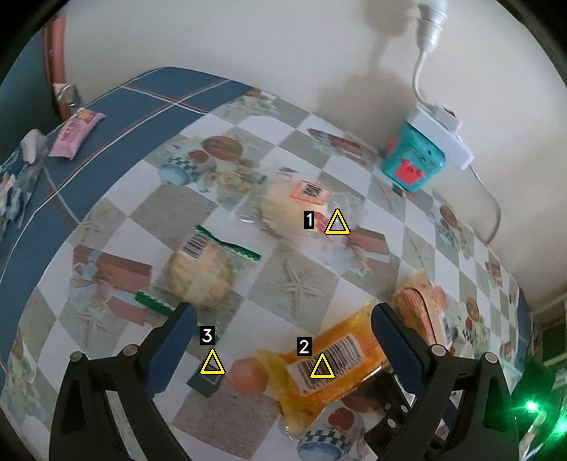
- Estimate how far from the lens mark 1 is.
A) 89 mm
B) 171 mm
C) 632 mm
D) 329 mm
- B
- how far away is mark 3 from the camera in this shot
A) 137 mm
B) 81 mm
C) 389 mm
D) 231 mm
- A
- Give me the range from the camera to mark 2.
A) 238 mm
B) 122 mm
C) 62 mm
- B
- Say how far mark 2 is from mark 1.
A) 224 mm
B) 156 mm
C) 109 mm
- C
